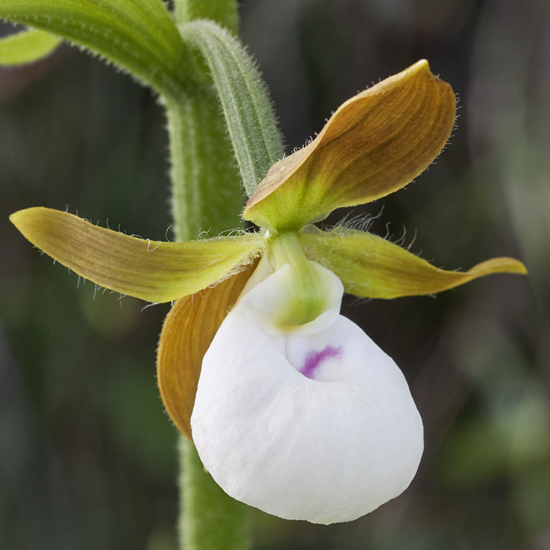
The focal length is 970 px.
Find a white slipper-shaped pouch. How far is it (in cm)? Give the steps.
Location: (304, 412)
Edges: (224, 320), (384, 502)
Apparent span = √((384 - 224)² + (502 - 320)²) = 242 px
True span ≈ 1.6 cm
Distance from the camera = focal length · true span / apparent span = 970 · 1.6 / 242 = 6.4 cm
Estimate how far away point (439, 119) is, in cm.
6.6
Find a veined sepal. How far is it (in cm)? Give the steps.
Location: (359, 151)
Edges: (255, 223), (452, 89)
Apparent span = √((452 - 255)² + (223 - 89)²) = 238 px
True span ≈ 1.7 cm
Distance from the camera = focal length · true span / apparent span = 970 · 1.7 / 238 = 6.9 cm
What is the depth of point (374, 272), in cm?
7.9
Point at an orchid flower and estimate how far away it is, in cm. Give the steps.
Location: (286, 312)
Edges: (243, 500), (349, 100)
Apparent span = √((349 - 243)² + (500 - 100)²) = 414 px
True span ≈ 2.9 cm
Distance from the camera = focal length · true span / apparent span = 970 · 2.9 / 414 = 6.8 cm
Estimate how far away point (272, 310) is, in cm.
7.2
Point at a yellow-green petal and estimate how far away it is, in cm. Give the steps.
Location: (134, 254)
Edges: (14, 224), (247, 262)
Apparent span = √((247 - 14)² + (262 - 224)²) = 236 px
True span ≈ 1.7 cm
Distance from the camera = focal length · true span / apparent span = 970 · 1.7 / 236 = 7.0 cm
